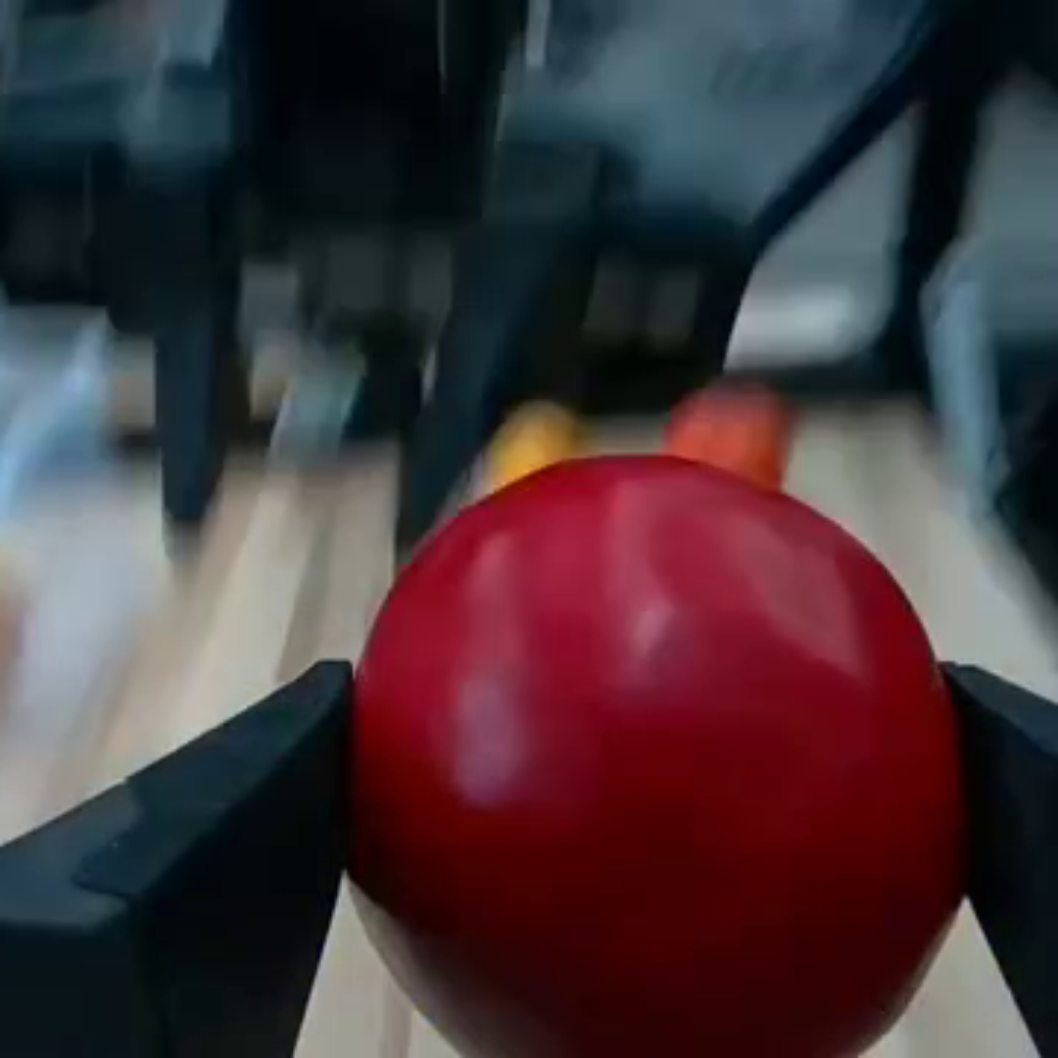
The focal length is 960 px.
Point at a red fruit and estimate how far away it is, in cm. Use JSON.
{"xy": [653, 856], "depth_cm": 8.2}
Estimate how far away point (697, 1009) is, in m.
0.083
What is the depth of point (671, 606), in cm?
8.6
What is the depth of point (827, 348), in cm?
72.1
